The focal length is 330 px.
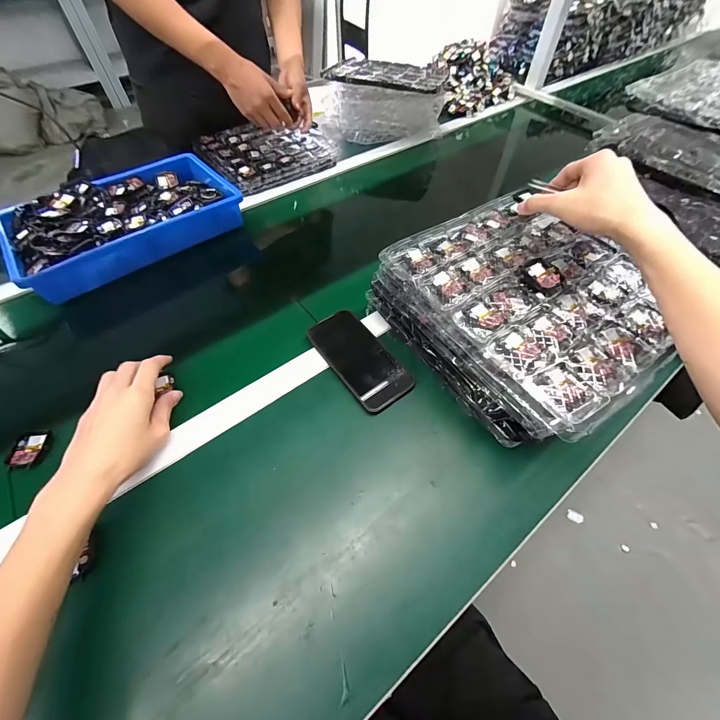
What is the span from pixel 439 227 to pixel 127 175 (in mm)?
636

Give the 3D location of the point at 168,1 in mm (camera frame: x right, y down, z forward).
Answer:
(-345, -645, 587)

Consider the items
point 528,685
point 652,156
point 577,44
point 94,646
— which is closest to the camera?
point 94,646

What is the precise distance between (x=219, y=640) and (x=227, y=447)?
0.577ft

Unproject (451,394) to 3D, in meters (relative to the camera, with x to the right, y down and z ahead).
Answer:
(0.117, 0.044, 0.421)

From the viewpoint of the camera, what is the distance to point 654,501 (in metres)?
0.970

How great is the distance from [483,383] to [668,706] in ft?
3.504

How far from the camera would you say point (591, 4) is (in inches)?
40.44

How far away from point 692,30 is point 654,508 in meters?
2.002

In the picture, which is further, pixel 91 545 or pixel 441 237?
pixel 441 237

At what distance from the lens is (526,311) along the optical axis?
353 millimetres

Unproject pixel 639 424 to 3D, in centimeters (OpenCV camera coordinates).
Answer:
(83.4, 19.2, 97.3)

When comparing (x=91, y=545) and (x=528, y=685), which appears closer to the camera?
(x=91, y=545)

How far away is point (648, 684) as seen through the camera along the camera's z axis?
795 mm

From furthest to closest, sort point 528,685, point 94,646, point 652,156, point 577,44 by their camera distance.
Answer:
1. point 577,44
2. point 652,156
3. point 528,685
4. point 94,646

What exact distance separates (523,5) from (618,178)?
1.294 m

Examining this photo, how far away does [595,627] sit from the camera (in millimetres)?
868

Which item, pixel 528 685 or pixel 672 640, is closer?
pixel 528 685

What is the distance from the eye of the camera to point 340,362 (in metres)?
0.448

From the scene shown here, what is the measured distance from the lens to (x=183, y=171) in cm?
70.3

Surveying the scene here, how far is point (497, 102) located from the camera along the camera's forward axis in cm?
100.1

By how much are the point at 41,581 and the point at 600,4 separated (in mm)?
1834

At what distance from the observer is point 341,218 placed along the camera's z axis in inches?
55.20
